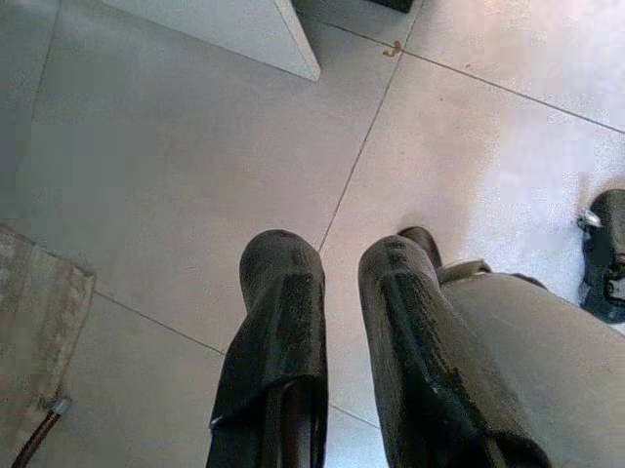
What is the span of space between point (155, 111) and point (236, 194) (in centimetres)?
20.0

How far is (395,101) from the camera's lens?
0.59 metres

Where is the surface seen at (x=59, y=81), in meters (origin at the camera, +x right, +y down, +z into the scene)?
(-0.462, -0.269, 0.706)

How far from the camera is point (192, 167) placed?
0.67 m

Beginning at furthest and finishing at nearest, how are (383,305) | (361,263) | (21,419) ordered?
(21,419), (361,263), (383,305)

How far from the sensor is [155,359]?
73.0 centimetres

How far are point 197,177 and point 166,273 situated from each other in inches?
7.21

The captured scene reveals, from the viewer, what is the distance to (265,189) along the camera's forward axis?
0.65 meters

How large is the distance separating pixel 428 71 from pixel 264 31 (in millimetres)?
258

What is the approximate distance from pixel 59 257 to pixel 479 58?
0.80 meters

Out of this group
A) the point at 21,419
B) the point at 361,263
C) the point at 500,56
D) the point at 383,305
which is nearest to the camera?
the point at 383,305

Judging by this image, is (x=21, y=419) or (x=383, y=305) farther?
(x=21, y=419)

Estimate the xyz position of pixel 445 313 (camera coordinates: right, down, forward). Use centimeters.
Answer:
(2.2, 1.4, 6.7)

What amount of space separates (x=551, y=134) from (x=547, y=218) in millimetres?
122

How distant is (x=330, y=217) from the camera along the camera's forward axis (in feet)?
2.07

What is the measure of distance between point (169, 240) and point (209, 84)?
10.81 inches

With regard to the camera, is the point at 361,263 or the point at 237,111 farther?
the point at 237,111

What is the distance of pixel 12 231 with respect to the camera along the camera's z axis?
75.9 centimetres

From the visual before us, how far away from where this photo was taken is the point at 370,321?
0.08 m

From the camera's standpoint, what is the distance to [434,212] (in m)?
0.60

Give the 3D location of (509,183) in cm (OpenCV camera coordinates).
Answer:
(28.5, -6.9, 57.9)

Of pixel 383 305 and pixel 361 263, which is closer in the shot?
pixel 383 305

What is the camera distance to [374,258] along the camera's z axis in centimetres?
8.8
